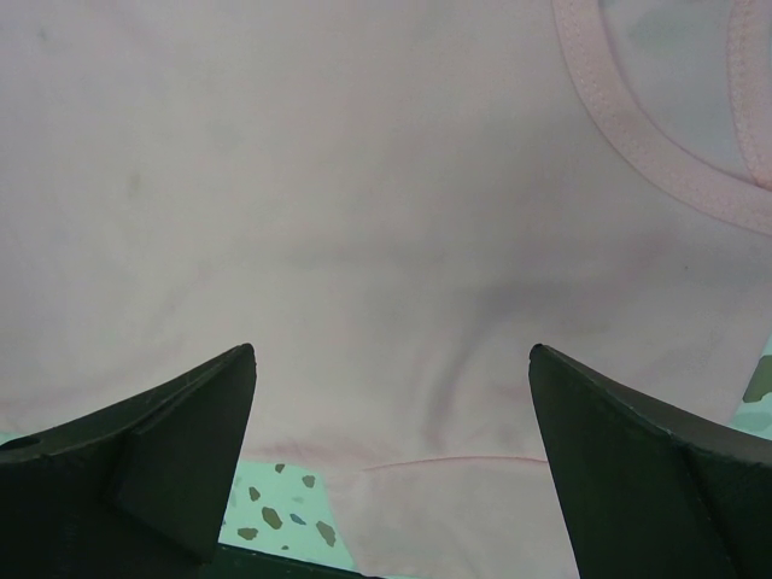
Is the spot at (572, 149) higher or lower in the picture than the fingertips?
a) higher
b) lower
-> a) higher
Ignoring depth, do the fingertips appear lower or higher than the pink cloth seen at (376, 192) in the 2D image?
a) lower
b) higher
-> a) lower
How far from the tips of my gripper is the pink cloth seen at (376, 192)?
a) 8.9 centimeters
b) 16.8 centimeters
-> a) 8.9 centimeters
